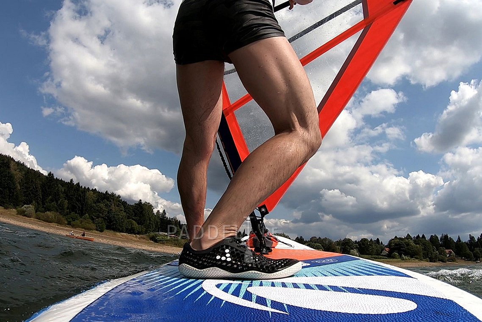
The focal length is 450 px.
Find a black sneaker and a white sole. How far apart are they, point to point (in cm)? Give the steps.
Black sneaker: pixel (233, 263), depth: about 102.8 cm
White sole: pixel (242, 275), depth: about 103.9 cm
Gap across the image: about 3.7 cm
Depth gap = 103.9 - 102.8 = 1.1 cm
Straight-line distance = sqrt(gap across the image^2 + depth gap^2) = sqrt(3.7^2 + 1.1^2) = 3.9 cm
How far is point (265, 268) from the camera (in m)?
1.050
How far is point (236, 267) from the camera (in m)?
1.031
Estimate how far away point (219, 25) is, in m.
1.123
